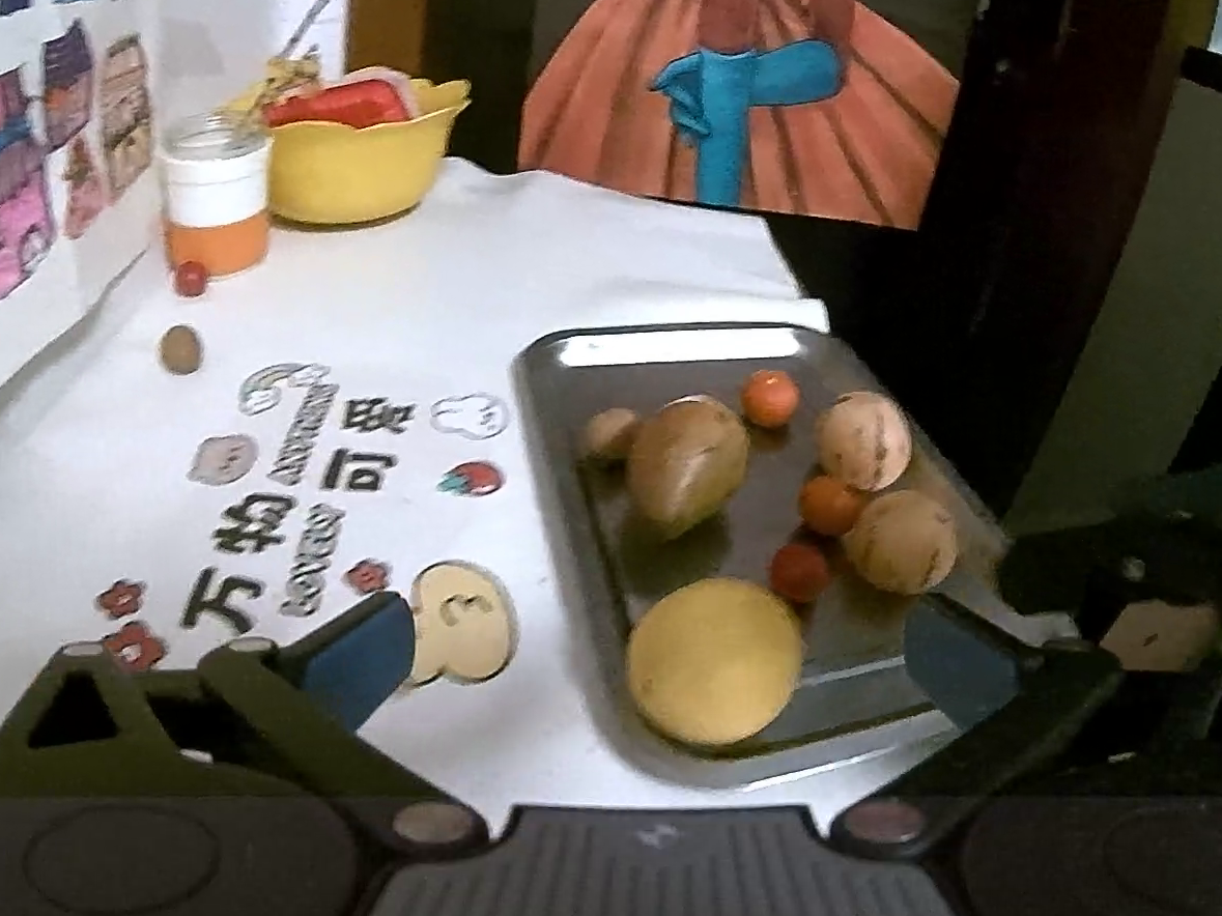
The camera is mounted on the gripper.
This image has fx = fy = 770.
If someone said the small red fruit located at 187,280 is to the right of the yellow round fruit located at 712,663 in this photo, would they be right?
Answer: no
Treating the picture as a map oriented with north at the top, which is further south: the mango located at 685,463 or the small red fruit located at 187,280?
Answer: the mango
